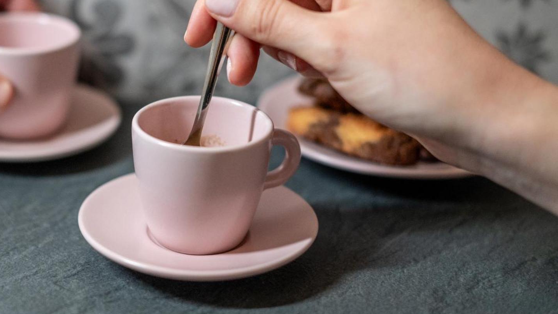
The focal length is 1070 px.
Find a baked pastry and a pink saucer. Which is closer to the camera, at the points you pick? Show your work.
Baked pastry: pixel (354, 134), depth ≈ 63.1 cm
Pink saucer: pixel (148, 257), depth ≈ 51.8 cm
Depths: 51.8 < 63.1
Closer: pink saucer
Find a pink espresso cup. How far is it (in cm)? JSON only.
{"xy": [206, 174], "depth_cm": 50.7}
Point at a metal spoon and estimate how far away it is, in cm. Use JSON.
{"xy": [211, 76], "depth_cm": 54.1}
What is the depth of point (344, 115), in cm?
64.7
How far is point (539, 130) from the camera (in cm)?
50.5
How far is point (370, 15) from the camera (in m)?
0.511
